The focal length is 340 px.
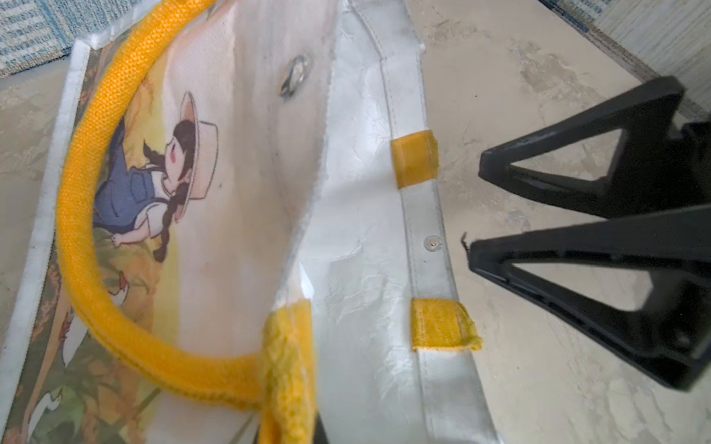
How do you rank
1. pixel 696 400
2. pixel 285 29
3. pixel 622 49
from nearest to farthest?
pixel 285 29
pixel 696 400
pixel 622 49

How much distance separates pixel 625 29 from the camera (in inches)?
23.95

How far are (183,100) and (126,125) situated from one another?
0.043 meters

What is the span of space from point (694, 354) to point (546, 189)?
9.2 centimetres

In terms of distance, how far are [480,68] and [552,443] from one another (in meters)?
0.407

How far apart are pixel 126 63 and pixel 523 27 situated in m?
0.564

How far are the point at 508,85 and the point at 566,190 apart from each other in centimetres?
33.0

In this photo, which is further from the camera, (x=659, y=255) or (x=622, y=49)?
(x=622, y=49)

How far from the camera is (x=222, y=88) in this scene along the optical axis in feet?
0.457

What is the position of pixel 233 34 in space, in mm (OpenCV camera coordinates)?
(-50, -71, 132)

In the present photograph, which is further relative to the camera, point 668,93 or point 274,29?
point 668,93

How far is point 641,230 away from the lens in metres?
0.131

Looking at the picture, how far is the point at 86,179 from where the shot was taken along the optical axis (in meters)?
0.158

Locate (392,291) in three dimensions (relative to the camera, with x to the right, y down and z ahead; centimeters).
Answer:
(2.3, 4.6, 24.3)

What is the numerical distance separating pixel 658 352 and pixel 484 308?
0.198m

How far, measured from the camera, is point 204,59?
142mm

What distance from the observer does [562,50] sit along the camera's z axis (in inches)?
21.36

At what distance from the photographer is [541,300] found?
162 millimetres

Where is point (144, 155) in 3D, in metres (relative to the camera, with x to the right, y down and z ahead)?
(-0.108, -0.032, 0.157)

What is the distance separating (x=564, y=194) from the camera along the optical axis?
20.6cm

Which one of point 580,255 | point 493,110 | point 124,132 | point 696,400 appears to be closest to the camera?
point 580,255

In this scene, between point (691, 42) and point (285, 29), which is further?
point (691, 42)

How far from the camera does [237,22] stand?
0.130 metres
